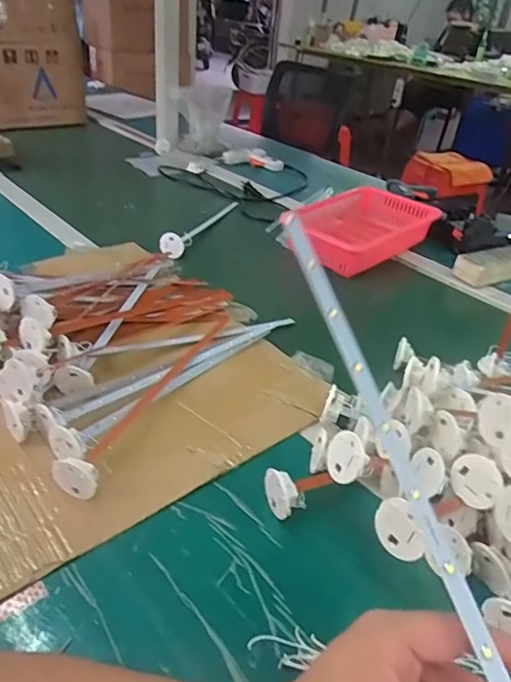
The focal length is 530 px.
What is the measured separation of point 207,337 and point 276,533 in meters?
0.255

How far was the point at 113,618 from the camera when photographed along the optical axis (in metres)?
0.351

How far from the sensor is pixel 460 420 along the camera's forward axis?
410 millimetres

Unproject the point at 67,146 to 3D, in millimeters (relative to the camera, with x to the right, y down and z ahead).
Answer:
(-525, -541, 1470)

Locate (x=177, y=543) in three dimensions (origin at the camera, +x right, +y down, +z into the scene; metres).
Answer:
(-0.060, 0.154, 0.403)

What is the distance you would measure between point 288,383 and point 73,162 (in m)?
1.190

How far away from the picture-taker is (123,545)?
0.398m

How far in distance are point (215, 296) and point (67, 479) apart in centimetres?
35.9

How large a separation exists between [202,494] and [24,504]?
0.141 metres

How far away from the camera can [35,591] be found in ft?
1.199

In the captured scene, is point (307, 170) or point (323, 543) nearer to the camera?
point (323, 543)

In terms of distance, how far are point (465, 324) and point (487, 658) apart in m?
0.761

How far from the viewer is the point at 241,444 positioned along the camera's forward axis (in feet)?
1.596

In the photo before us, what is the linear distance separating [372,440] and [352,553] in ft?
0.345

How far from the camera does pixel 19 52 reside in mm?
1314

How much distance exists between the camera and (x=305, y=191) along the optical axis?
1143mm

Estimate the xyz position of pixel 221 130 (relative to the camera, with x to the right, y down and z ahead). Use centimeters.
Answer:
(-9.1, -55.5, 139.2)

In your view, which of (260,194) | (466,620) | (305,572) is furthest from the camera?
(260,194)

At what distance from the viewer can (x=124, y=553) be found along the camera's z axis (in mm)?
392

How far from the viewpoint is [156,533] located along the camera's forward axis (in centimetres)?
40.7

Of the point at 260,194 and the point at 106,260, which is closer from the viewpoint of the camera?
the point at 106,260

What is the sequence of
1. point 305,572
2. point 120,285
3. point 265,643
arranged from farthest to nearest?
point 120,285, point 305,572, point 265,643

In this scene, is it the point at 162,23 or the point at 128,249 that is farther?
the point at 162,23
